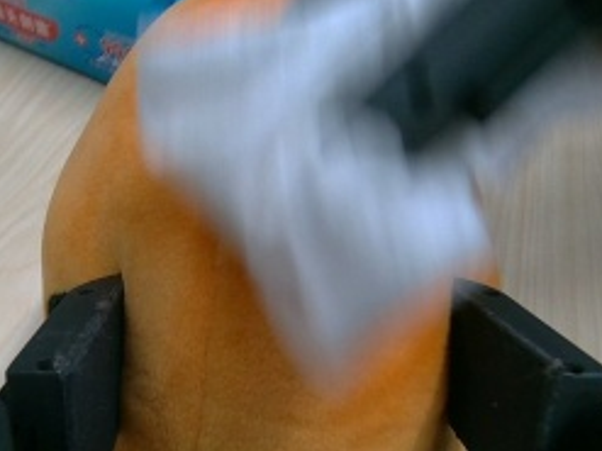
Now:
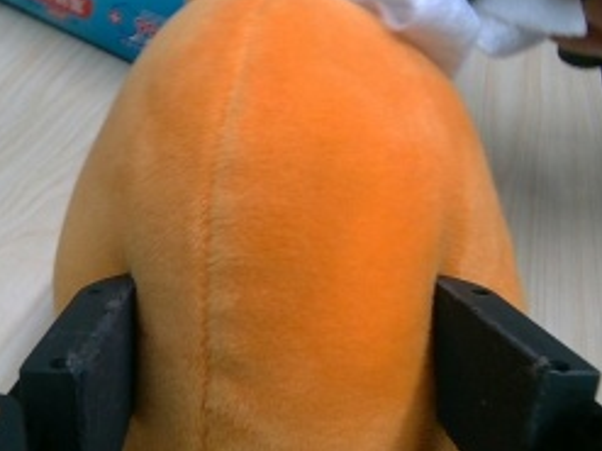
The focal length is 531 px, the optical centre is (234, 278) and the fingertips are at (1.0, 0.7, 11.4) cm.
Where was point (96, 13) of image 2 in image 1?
[62, 36]
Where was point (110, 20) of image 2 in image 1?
[77, 42]
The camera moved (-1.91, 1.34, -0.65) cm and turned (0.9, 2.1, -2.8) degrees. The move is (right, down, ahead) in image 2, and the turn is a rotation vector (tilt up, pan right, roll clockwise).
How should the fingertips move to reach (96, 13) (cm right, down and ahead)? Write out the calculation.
In image 1: (62, 36)
Lens distortion: small
Corrected for the turn = (62, 36) rotated by (-0.9, -2.1, 2.8) degrees = (54, 35)
Shift in x = 54 - 96 = -42 px
Pixels from centre = 54 - 234 = -180 px
Depth = (focal length · move right - pixels from centre · move ahead) / shift = (531 · (-1.91) - (-180) · (-0.65)) / (-42) = (-1014.21 - 117) / (-42) = -1131.21 / (-42) = 26.9 cm
Right of the camera = (x - centre x) · depth / focal length = (96 - 234) · 26.9 / 531 = -7.0 cm
Down from the camera = (y - centre y) · depth / focal length = (13 - 278) · 26.9 / 531 = -13.4 cm
Offset = (right, down, depth) - fingertips = (-7.0, -13.4, 26.9) - (1.0, 0.7, 11.4) = (-8.0, -14.1, 15.5) cm
Between the fingers? no
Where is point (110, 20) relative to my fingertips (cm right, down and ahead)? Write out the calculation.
In image 1: (77, 42)
Lens distortion: small
Corrected for the turn = (77, 42) rotated by (-0.9, -2.1, 2.8) degrees = (68, 41)
Shift in x = 68 - 110 = -42 px
Pixels from centre = 68 - 234 = -166 px
Depth = (focal length · move right - pixels from centre · move ahead) / shift = (531 · (-1.91) - (-166) · (-0.65)) / (-42) = (-1014.21 - 107.9) / (-42) = -1122.11 / (-42) = 26.7 cm
Right of the camera = (x - centre x) · depth / focal length = (110 - 234) · 26.7 / 531 = -6.2 cm
Down from the camera = (y - centre y) · depth / focal length = (20 - 278) · 26.7 / 531 = -13.0 cm
Offset = (right, down, depth) - fingertips = (-6.2, -13.0, 26.7) - (1.0, 0.7, 11.4) = (-7.2, -13.7, 15.3) cm
Between the fingers? no
